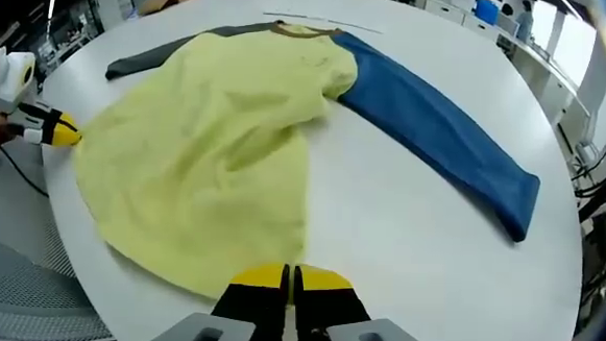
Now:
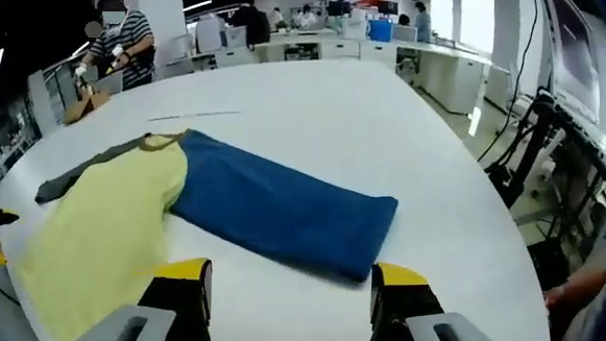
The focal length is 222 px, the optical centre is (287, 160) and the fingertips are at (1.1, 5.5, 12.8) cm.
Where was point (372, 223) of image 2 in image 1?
[526, 193]
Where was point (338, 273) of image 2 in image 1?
[502, 223]
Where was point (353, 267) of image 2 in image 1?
[520, 224]
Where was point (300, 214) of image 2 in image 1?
[481, 159]
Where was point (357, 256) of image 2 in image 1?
[521, 216]
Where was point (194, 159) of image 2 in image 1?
[360, 58]
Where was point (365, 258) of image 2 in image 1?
[524, 221]
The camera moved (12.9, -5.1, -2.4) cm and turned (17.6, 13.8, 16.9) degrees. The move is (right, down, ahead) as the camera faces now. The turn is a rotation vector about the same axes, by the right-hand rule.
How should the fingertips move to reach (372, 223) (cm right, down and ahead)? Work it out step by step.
Match in image 1: (526, 193)
Lens distortion: too large to triangulate
Estimated depth ≈ 18.8 cm
Right of the camera ≈ 7.8 cm
Down from the camera ≈ 5.8 cm
Offset = (right, down, depth) − fingertips = (7.8, 5.8, 18.8) − (1.1, 5.5, 12.8) = (6.7, 0.3, 6.0) cm
Is that point where the fingertips would close? no
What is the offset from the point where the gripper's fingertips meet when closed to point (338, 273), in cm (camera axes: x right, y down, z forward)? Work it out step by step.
Match in image 1: (502, 223)
Lens distortion: too large to triangulate
Estimated depth ≈ 15.6 cm
Right of the camera ≈ 4.0 cm
Down from the camera ≈ 9.0 cm
Offset = (right, down, depth) − fingertips = (4.0, 9.0, 15.6) − (1.1, 5.5, 12.8) = (2.9, 3.5, 2.8) cm
Is that point where the fingertips would close? no
